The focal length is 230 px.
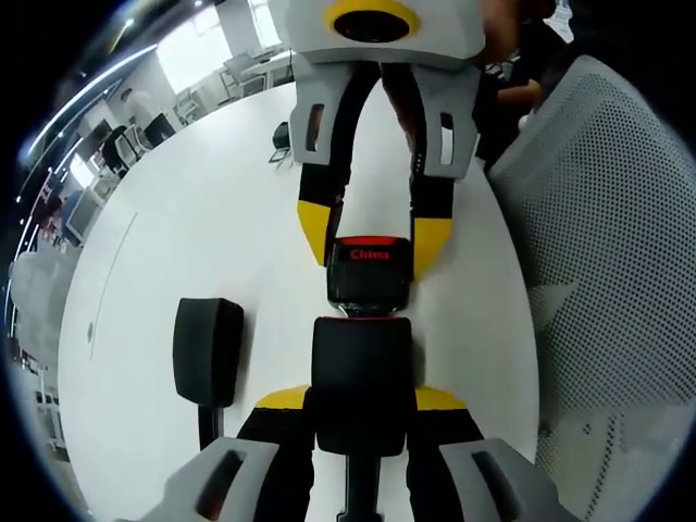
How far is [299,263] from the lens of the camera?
159 millimetres

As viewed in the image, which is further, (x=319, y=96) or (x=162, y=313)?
(x=162, y=313)

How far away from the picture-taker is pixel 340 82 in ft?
0.272

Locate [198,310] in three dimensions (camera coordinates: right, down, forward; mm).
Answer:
(-102, 22, 121)

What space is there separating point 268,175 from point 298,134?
0.125m

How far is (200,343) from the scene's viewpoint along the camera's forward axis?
0.373 feet

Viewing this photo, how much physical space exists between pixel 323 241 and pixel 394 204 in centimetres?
6.9

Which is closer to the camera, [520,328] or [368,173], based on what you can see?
[520,328]

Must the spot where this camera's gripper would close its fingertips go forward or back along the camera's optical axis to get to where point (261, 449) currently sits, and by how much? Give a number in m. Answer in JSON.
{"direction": "back", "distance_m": 0.066}

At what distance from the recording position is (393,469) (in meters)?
0.095

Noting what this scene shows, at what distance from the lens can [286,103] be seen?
31.4 centimetres

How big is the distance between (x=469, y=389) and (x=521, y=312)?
63mm

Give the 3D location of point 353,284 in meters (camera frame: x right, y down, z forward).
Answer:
(-0.002, 0.004, 0.129)

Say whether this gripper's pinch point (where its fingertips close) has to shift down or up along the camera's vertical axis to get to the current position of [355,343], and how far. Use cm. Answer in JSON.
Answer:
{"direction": "up", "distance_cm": 2.7}

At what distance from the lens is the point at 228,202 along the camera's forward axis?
20.2cm

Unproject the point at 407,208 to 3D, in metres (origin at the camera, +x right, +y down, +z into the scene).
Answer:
(0.038, -0.053, 0.170)

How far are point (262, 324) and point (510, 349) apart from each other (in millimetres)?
161

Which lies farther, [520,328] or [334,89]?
[520,328]

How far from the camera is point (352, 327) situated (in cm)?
10.8

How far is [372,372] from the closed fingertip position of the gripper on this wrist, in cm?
2.2

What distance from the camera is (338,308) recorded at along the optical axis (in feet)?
0.438

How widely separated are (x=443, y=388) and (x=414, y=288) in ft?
0.210

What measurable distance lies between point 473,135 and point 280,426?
15.0 cm

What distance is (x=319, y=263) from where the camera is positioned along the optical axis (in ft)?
0.497

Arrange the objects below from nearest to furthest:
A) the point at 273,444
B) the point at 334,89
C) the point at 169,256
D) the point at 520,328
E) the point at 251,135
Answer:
the point at 273,444
the point at 334,89
the point at 520,328
the point at 169,256
the point at 251,135

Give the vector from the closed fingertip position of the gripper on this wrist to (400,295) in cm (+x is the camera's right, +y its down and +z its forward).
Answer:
(2.0, -4.8, 1.0)

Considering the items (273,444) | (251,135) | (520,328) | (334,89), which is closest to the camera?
(273,444)
